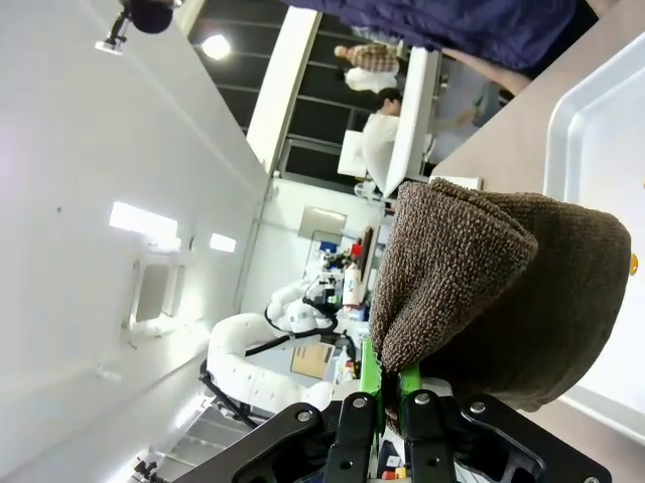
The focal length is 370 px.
Question: So is point [330, 348] further from the camera than 8.3 feet, would you say?
Answer: Yes.

Question: Distance between point [46, 135] and point [369, 260] please
Use feet. No need to be exact.
Answer: Close to 7 feet.

Question: Straight-line distance, point [141, 195] to point [14, 103]? Use feet. No need to be exact.
Answer: Estimated: 5 feet.

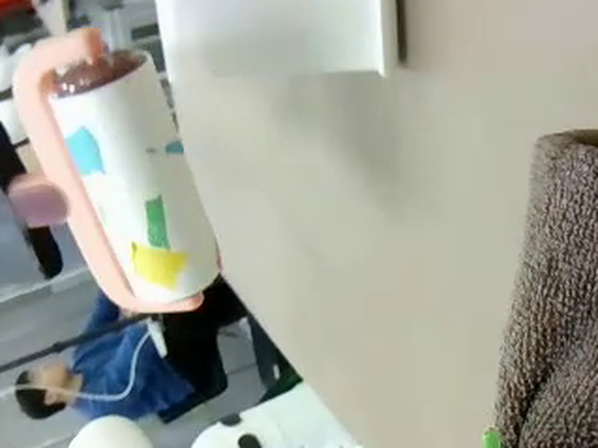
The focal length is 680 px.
Question: So is point [321, 137] further from the camera than 0.7 feet, would you say?
Answer: Yes.

Question: Straight-line distance, point [321, 137] to point [557, 373]? Use feet. No need to be exact.
Answer: Estimated: 1 foot.

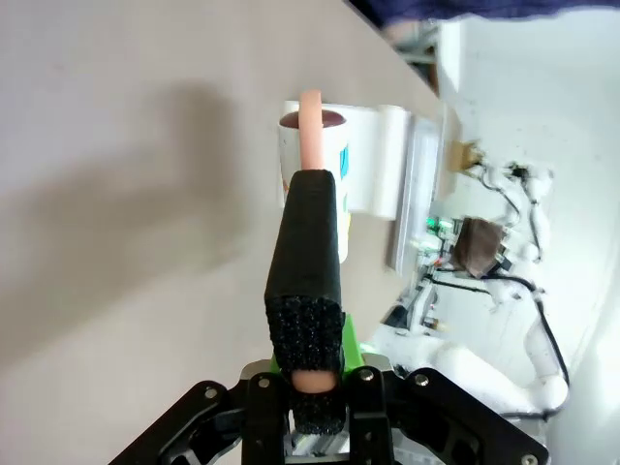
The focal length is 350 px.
Question: So is point [165, 115] further from the camera than 1 foot, would you say?
Answer: No.

Question: Straight-line distance, point [252, 383] to point [395, 108]? Use feet. No need to be exact.
Answer: Estimated: 1 foot.

